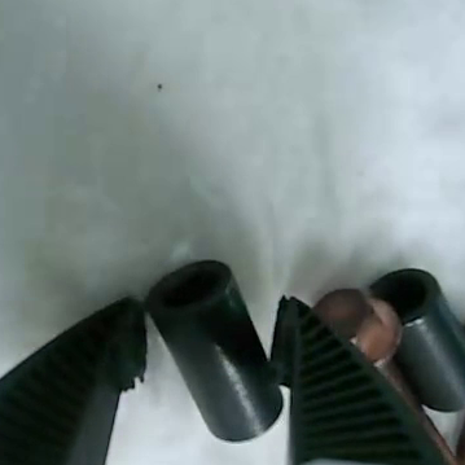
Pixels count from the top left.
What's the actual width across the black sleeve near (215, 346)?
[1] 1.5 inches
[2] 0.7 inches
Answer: [2]
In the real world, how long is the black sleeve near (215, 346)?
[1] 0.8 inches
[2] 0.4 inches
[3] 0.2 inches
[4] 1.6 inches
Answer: [4]
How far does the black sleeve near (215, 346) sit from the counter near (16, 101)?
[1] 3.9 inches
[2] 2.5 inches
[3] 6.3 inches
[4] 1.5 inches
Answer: [2]
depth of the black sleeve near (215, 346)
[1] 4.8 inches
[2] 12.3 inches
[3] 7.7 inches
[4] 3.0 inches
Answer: [1]
